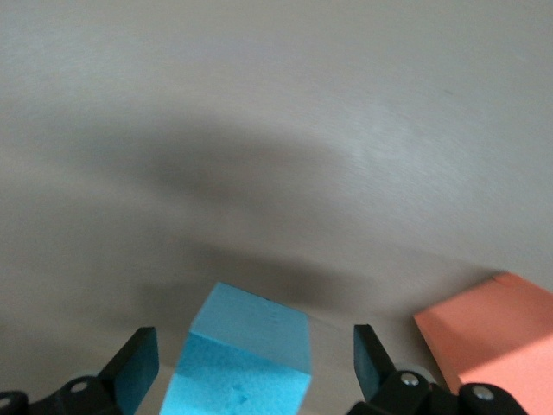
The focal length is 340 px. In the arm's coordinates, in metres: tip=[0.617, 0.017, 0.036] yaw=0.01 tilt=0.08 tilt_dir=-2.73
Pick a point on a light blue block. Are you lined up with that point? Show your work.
Light blue block: at (246, 360)
Where the gripper would land: (256, 330)
Error right in the picture ≈ -0.001 m
Error up in the picture ≈ -0.002 m
Picture right, in the arm's axes = (cos(yaw), sin(yaw)) = (cos(0.01), sin(0.01)) = (1.000, 0.010)
Picture up, in the arm's axes = (-sin(yaw), cos(yaw)) = (-0.010, 1.000)
Move = error right * picture right + error up * picture up = -0.001 * (1.000, 0.010) + (-0.002) * (-0.010, 1.000) = (-0.001, -0.002) m
Target = tip + move = (0.617, 0.017) + (-0.001, -0.002) = (0.616, 0.015) m
Length of the move = sqrt((-0.001)^2 + (-0.002)^2) = 0.002 m
Lined up (within 0.02 m)? 0.002 < 0.02, so yes
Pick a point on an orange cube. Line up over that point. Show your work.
Orange cube: at (492, 334)
Where the gripper would land: (256, 330)
Error right in the picture ≈ 0.113 m
Error up in the picture ≈ 0.001 m
Picture right, in the arm's axes = (cos(yaw), sin(yaw)) = (cos(0.01), sin(0.01)) = (1.000, 0.010)
Picture up, in the arm's axes = (-sin(yaw), cos(yaw)) = (-0.010, 1.000)
Move = error right * picture right + error up * picture up = 0.113 * (1.000, 0.010) + 0.001 * (-0.010, 1.000) = (0.113, 0.002) m
Target = tip + move = (0.617, 0.017) + (0.113, 0.002) = (0.730, 0.019) m
Length of the move = sqrt(0.113^2 + 0.002^2) = 0.113 m
Already lined up (within 0.02 m)? 0.113 >= 0.02, so no
